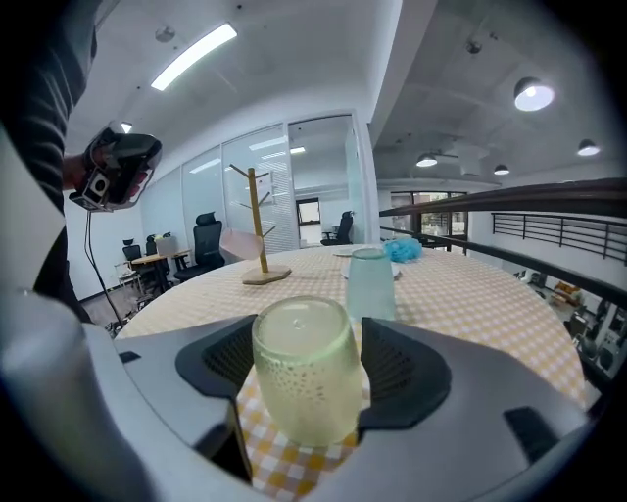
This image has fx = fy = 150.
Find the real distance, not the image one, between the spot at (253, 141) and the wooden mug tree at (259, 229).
roughly 2.14 m
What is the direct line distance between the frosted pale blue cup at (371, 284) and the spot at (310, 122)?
roughly 2.40 m
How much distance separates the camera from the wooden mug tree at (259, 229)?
roughly 0.43 m
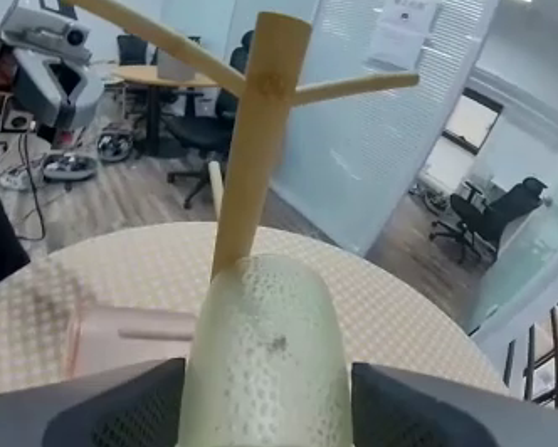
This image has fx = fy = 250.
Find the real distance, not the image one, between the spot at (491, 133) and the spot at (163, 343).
roughly 4.75 m
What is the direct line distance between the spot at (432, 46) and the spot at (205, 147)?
roughly 1.43 m
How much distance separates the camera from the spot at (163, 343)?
roughly 0.17 m
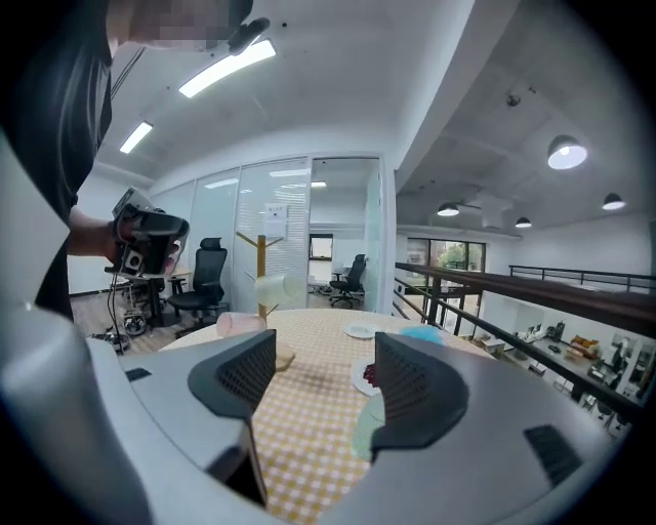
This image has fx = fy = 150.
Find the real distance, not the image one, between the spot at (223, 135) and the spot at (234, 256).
roughly 2.23 m
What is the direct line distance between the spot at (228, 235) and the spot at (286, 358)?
roughly 2.26 m
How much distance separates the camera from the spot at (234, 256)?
roughly 2.07 m
